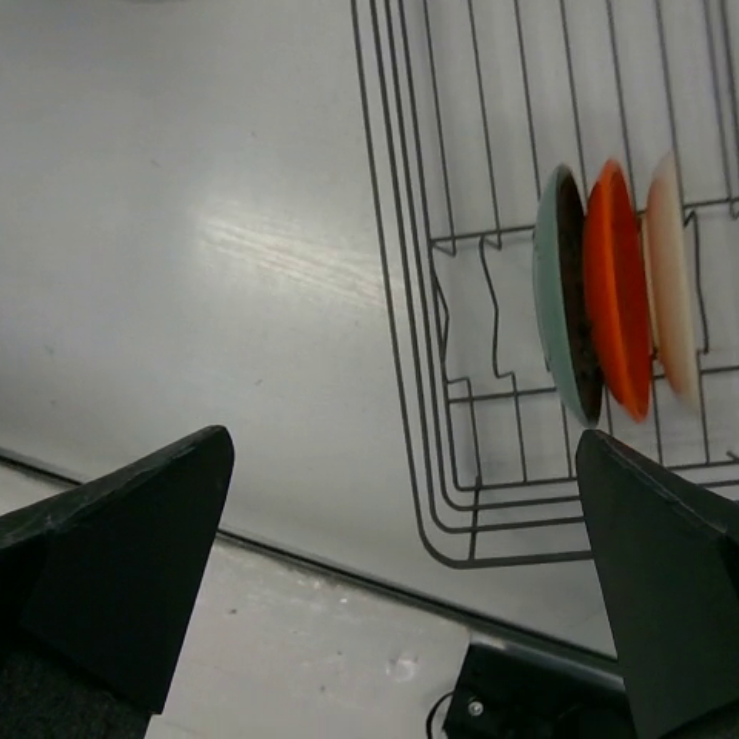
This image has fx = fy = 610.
how much left or right till im lined up with the dish rack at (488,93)
Round it. Tell me briefly. -> Should be 2 inches to the right.
Approach-axis distance from fingertips to the orange plate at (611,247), please. Round it. Tell me briefly. -> 6 inches from the fingertips.
How far should I advance the hand so its fingertips are level with the dish rack? Round it. Tell me briefly. -> Roughly 13 inches.
